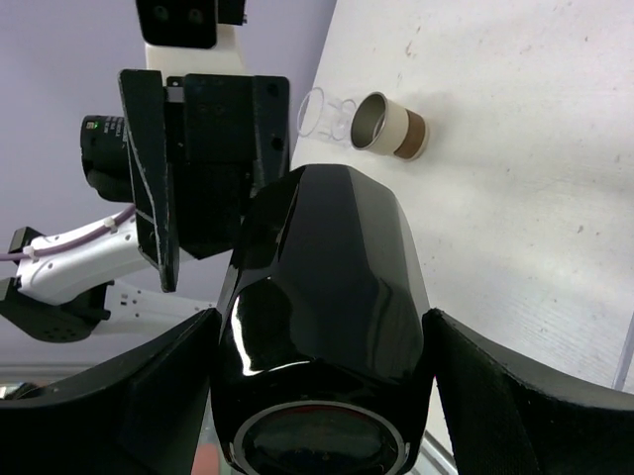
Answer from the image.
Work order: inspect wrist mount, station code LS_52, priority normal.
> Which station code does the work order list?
LS_52
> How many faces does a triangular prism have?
Five faces
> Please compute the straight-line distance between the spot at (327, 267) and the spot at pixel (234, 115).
131 millimeters
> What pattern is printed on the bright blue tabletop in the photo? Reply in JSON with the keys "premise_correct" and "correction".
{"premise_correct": false, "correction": "The tabletop is whitish with scattered marks, not bright blue."}
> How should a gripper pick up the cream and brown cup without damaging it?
Grip it gently around its sides and avoid knocking the transparent item beside it.
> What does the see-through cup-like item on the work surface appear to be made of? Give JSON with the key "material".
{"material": "clear glass or plastic"}
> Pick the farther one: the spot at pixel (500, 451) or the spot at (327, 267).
the spot at (327, 267)
